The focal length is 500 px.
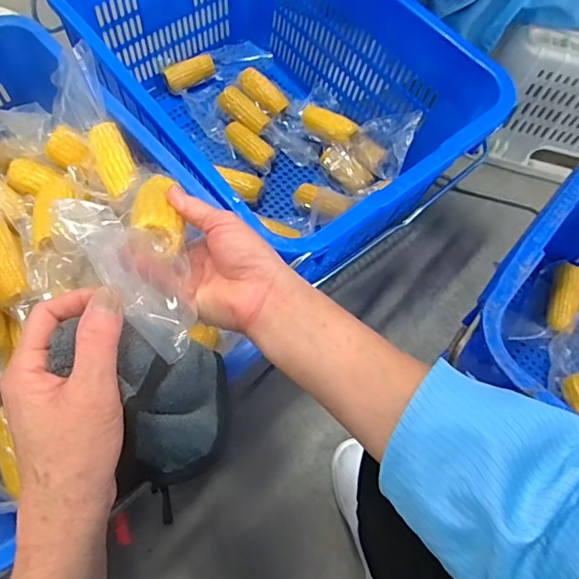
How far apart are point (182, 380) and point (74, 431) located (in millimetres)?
75

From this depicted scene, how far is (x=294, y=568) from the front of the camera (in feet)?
2.388

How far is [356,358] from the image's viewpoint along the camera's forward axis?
0.327 metres

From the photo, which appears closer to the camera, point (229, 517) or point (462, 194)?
point (229, 517)

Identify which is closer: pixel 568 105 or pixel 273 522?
pixel 273 522

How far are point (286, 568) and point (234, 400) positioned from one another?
245 mm

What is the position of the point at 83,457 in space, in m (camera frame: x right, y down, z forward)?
(-0.102, 0.083, 0.239)

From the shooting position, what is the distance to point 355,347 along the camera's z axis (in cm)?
33.0

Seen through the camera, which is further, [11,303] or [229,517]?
[229,517]

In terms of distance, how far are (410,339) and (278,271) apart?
568mm

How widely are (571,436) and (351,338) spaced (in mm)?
141

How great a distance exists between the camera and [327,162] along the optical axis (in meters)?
0.896

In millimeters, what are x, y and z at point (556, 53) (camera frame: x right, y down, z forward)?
(412, -368, 822)

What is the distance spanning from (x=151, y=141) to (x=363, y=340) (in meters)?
0.410

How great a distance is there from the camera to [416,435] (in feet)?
1.032

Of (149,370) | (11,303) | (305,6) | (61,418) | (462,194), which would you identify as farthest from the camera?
(462,194)

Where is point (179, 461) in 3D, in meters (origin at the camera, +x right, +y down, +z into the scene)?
(-0.068, 0.105, 0.303)

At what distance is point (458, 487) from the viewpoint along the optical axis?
303mm

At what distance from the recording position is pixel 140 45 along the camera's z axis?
2.908 ft

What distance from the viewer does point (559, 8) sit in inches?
31.27

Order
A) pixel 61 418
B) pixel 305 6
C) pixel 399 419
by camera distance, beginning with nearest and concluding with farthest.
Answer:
1. pixel 61 418
2. pixel 399 419
3. pixel 305 6

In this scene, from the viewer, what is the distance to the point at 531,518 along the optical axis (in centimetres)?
28.4

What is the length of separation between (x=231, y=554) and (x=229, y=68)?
890mm
